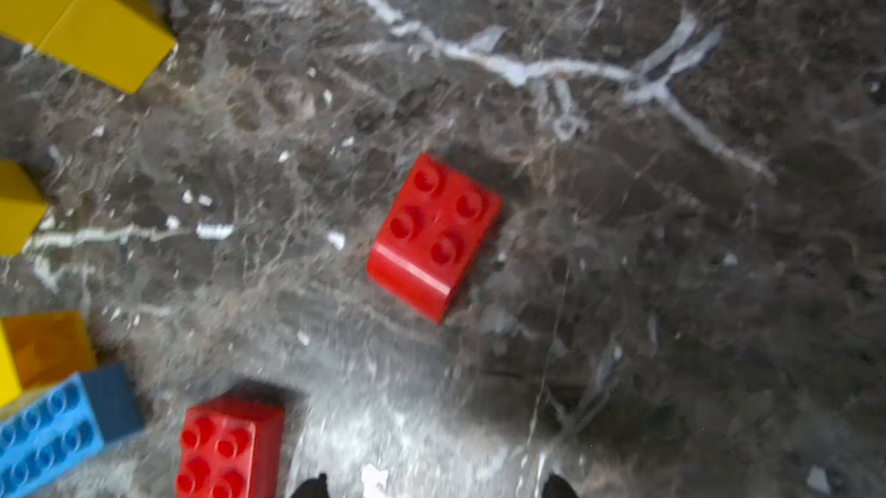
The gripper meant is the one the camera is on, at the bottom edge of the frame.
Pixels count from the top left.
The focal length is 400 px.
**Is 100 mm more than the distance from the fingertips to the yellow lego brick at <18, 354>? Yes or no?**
No.

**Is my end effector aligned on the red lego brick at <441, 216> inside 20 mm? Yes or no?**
No.

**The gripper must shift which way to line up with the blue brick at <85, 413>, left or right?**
Left.

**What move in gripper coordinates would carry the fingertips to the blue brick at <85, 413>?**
143 mm left / 37 mm down / 60 mm forward.

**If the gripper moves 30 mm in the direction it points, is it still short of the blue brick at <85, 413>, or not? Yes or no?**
Yes.

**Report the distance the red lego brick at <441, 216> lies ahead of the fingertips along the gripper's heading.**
About 63 mm.

